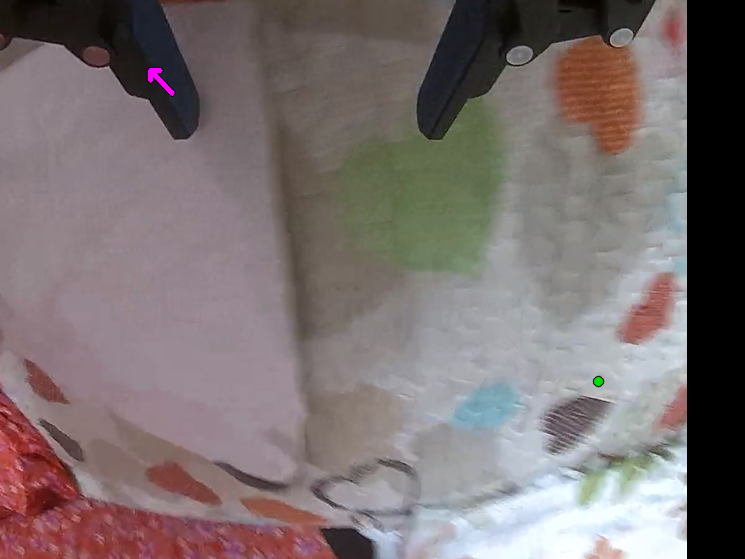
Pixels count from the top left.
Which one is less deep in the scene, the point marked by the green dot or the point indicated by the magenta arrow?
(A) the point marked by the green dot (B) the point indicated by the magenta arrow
B

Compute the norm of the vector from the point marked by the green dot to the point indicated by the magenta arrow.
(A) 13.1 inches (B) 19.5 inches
A

